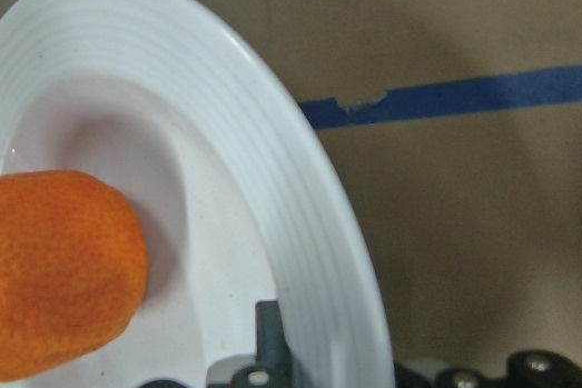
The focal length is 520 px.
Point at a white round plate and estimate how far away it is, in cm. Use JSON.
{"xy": [107, 76], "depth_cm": 15.9}
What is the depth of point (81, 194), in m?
0.173
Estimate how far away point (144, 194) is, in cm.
18.1
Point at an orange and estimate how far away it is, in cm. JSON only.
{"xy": [35, 258], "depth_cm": 14.9}
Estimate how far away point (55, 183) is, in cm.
17.2
